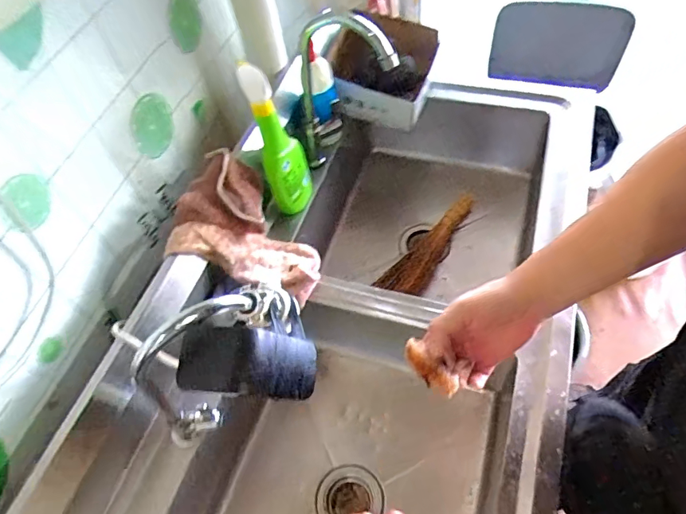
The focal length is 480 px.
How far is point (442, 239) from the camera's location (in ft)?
3.576

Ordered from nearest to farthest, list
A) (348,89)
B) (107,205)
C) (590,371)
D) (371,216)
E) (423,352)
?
(423,352) → (107,205) → (348,89) → (371,216) → (590,371)

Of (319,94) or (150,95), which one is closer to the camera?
(150,95)

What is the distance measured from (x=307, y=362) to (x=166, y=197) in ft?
1.492

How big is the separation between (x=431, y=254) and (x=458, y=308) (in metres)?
0.583

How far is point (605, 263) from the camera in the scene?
476mm

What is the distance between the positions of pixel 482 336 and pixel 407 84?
71.5 centimetres

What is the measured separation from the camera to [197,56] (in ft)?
2.708

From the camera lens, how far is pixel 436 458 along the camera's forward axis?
0.861 m

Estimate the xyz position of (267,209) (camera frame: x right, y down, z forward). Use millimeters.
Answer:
(-135, -85, 856)

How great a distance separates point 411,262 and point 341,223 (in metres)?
0.276

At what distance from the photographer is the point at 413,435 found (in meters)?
0.876

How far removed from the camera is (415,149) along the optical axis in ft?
3.910

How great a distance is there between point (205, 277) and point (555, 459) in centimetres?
55.9

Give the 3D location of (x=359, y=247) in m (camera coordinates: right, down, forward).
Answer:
(0.040, -0.022, 1.145)

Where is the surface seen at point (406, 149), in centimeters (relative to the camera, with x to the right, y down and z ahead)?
(16.0, -26.8, 119.3)

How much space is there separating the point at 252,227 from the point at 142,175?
0.192 m

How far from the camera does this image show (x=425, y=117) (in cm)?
112.1

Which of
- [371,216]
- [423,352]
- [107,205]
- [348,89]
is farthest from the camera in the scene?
[371,216]

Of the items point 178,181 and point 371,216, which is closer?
point 178,181

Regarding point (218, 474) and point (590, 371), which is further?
point (590, 371)

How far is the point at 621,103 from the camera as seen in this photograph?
4.807 ft

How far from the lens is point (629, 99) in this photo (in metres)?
1.470
